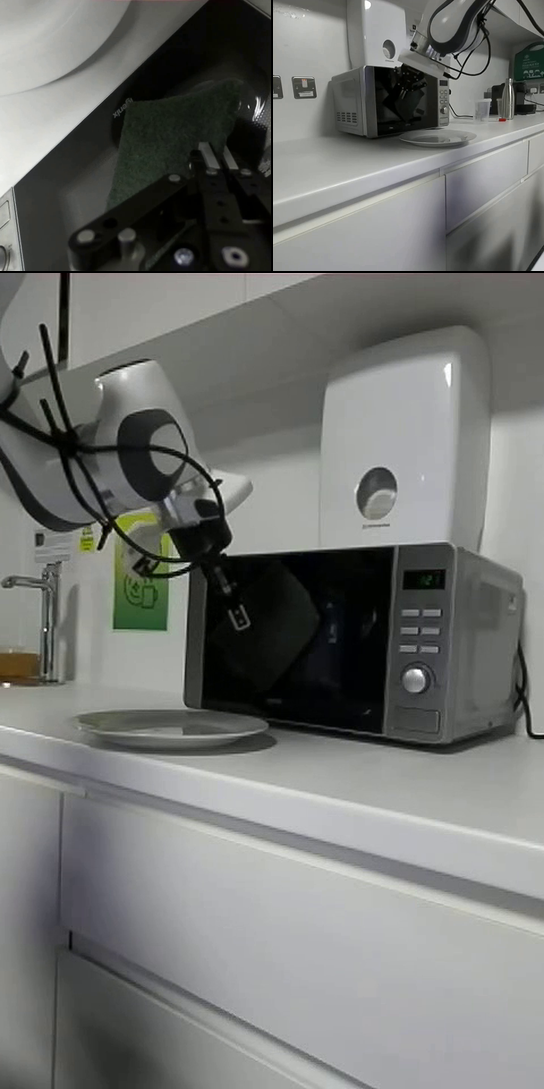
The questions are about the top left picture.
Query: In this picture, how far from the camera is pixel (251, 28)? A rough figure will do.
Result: Approximately 20 centimetres.
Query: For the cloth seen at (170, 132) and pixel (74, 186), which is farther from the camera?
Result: Pixel (74, 186).
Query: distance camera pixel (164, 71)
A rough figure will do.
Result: Approximately 24 centimetres.
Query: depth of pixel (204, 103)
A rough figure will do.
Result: Approximately 17 centimetres.
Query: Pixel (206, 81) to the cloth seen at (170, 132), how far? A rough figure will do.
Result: Approximately 6 centimetres.
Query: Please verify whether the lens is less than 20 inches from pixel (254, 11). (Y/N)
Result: Y.
